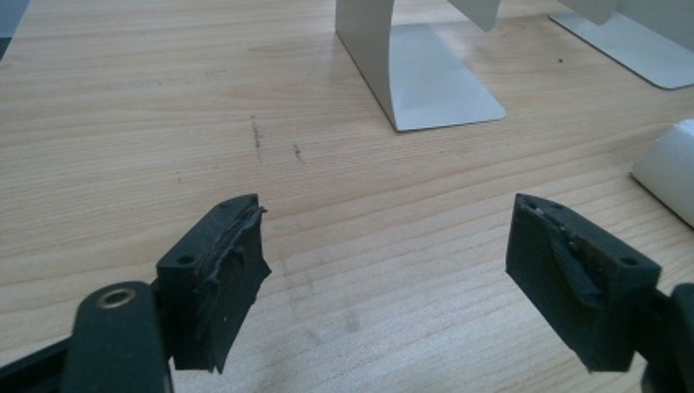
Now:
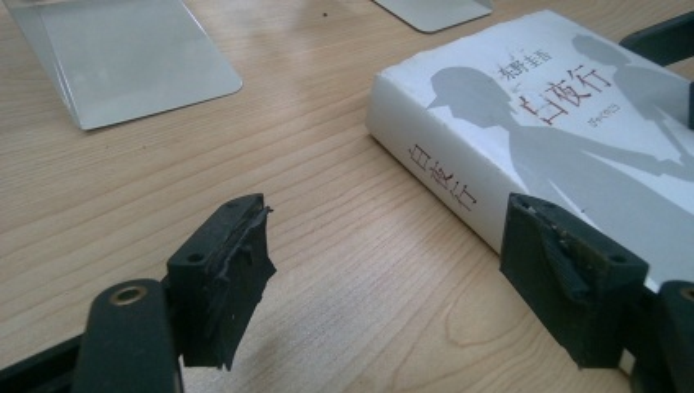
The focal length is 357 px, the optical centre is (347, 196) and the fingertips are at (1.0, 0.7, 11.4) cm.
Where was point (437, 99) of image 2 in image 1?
out of view
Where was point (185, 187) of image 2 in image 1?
[482, 190]
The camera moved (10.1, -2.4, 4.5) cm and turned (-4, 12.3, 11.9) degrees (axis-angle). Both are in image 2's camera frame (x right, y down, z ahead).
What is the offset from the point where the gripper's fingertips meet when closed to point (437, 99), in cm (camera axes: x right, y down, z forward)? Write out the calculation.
Same point in image 1: out of view, so can't triangulate
Depth by eye: about 15.6 cm
Right of the camera = (x - centre x) * depth / focal length = (437 - 347) * 15.6 / 357 = 3.9 cm
Down from the camera = (y - centre y) * depth / focal length = (99 - 196) * 15.6 / 357 = -4.2 cm
Offset = (right, down, depth) - fingertips = (3.9, -4.2, 15.6) - (1.0, 0.7, 11.4) = (2.9, -4.9, 4.2) cm
If I closed now, would that point be between the fingertips? no
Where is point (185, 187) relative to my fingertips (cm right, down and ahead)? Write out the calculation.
Same point in image 1: (482, 190)
Lens distortion: small
With the camera's turn undone = (482, 190) rotated by (4, -12.3, -11.9) degrees = (394, 147)
Parallax in x = 394 - 185 = 209 px
Pixels from centre = 394 - 347 = 47 px
Depth = (focal length * move right - pixels from centre * move ahead) / parallax = (357 * 10.1 - 47 * 4.5) / 209 = (3605.7 - 211.5) / 209 = 3394.2 / 209 = 16.2 cm
Right of the camera = (x - centre x) * depth / focal length = (185 - 347) * 16.2 / 357 = -7.4 cm
Down from the camera = (y - centre y) * depth / focal length = (187 - 196) * 16.2 / 357 = -0.4 cm
Offset = (right, down, depth) - fingertips = (-7.4, -0.4, 16.2) - (1.0, 0.7, 11.4) = (-8.4, -1.1, 4.8) cm
If I closed now, would that point be between the fingertips? no
